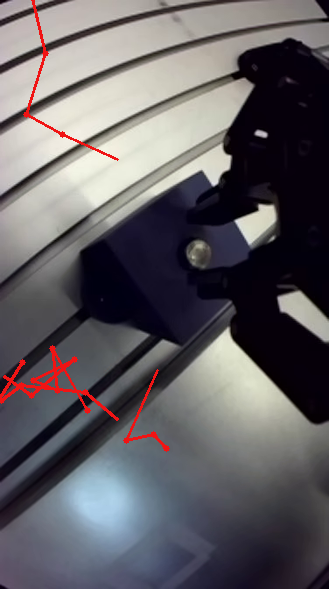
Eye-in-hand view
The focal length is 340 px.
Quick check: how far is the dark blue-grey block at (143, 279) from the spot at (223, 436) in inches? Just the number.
7.0
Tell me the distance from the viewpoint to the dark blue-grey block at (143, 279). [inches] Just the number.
6.9
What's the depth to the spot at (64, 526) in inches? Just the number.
8.7
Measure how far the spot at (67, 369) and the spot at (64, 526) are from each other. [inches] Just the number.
5.3
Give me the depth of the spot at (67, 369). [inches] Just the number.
9.1
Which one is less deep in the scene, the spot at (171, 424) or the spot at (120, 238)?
spot at (120, 238)
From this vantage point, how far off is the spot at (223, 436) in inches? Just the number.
11.0
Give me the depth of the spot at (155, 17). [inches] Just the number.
9.3
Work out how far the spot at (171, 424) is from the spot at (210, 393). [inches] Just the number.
1.6
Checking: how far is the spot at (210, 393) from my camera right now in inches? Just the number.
10.6
